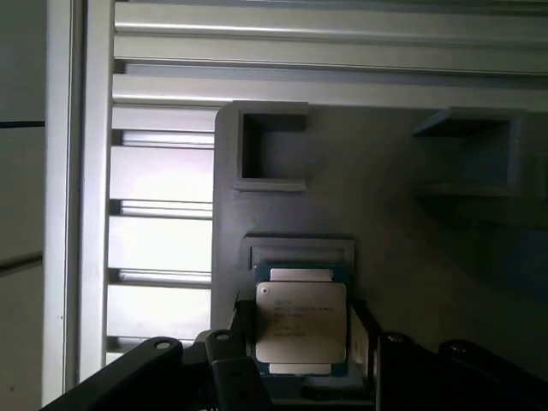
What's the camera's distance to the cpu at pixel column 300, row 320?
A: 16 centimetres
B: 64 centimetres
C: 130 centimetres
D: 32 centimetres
A: 16 centimetres
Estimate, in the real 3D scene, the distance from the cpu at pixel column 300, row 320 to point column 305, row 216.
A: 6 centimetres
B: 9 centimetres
A: 6 centimetres
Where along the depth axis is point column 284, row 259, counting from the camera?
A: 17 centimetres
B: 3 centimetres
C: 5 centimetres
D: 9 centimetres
A: 17 centimetres
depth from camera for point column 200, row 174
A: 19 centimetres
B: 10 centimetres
A: 19 centimetres
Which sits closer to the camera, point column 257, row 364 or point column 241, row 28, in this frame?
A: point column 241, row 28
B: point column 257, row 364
B: point column 257, row 364
